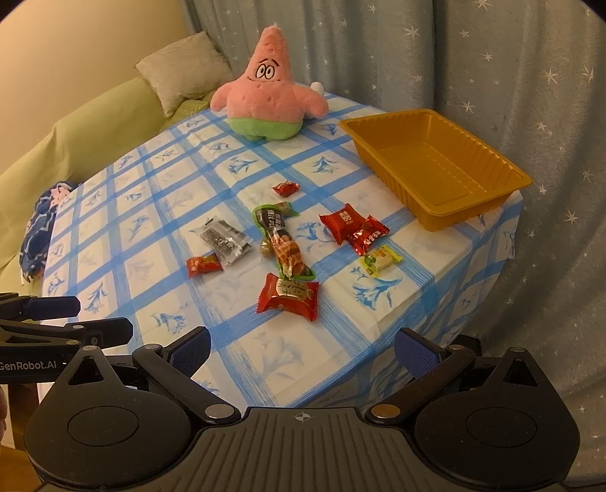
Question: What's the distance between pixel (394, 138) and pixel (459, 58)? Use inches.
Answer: 10.2 inches

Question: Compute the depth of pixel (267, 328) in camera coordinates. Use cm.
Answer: 30.2 centimeters

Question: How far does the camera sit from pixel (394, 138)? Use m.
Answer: 0.481 meters

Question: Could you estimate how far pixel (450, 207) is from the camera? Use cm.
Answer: 28.6 centimeters

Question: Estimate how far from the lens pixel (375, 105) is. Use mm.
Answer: 768 millimeters

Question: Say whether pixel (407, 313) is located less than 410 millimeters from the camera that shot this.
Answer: Yes

